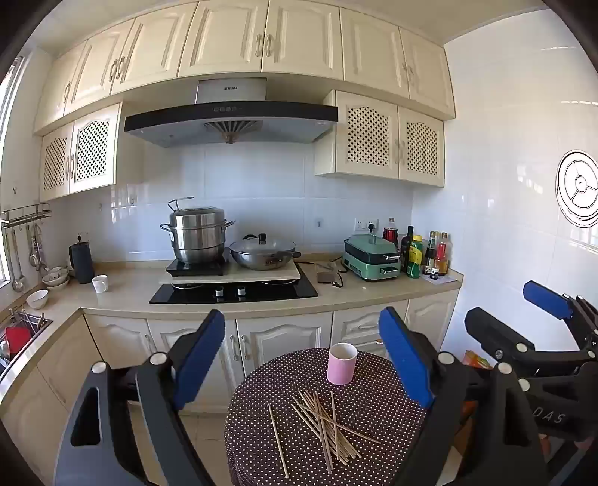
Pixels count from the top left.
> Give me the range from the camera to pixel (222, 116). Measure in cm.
71.8 cm
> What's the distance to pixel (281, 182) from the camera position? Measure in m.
1.332 m
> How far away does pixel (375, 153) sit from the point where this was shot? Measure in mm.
1072 mm
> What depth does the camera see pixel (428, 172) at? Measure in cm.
116.7 cm
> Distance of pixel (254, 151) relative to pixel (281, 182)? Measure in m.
0.252 m
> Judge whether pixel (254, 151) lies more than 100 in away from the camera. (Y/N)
N
